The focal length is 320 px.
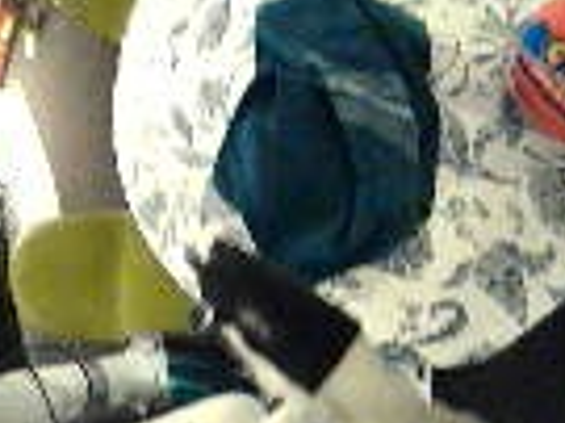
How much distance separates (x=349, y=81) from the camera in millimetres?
306

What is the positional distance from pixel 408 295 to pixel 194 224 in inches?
12.60

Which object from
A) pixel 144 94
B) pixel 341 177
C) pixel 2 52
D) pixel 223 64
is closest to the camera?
pixel 341 177

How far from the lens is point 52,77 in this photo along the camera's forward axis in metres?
2.942

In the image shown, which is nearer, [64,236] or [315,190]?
[315,190]

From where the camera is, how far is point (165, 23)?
22.79 inches

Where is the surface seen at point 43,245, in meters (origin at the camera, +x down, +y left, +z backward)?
(0.111, 0.764, -0.834)

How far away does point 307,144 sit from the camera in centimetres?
30.7

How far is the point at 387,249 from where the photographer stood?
31.5cm

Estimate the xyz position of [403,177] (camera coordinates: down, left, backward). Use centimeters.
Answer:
(-3.0, -11.1, -29.8)

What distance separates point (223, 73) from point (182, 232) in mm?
272

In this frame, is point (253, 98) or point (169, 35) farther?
point (169, 35)

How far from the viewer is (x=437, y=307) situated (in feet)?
1.072

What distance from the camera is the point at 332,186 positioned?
30.3 centimetres

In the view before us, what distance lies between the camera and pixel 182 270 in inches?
19.73

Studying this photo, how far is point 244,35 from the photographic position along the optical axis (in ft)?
1.567

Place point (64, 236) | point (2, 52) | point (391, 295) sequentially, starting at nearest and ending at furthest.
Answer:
point (391, 295)
point (64, 236)
point (2, 52)

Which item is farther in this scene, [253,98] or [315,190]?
[253,98]

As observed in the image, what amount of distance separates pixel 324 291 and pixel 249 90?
9.91 inches

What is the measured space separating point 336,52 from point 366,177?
0.456ft

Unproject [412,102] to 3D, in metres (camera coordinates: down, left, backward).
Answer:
(-0.101, -0.129, -0.307)

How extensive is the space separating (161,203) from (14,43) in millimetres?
5772

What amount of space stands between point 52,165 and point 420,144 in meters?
3.410
